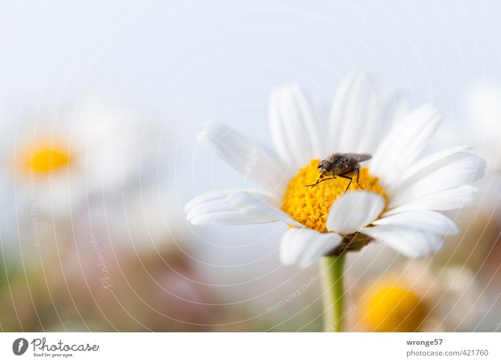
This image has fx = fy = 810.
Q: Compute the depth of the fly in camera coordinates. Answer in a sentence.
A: I'd say 98 mm.
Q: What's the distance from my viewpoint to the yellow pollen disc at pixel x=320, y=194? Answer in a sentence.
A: The camera is 96 mm from the yellow pollen disc at pixel x=320, y=194.
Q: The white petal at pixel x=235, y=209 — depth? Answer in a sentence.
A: I'd say 91 mm.
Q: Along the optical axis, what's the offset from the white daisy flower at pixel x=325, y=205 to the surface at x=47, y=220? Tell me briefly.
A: by 28 mm
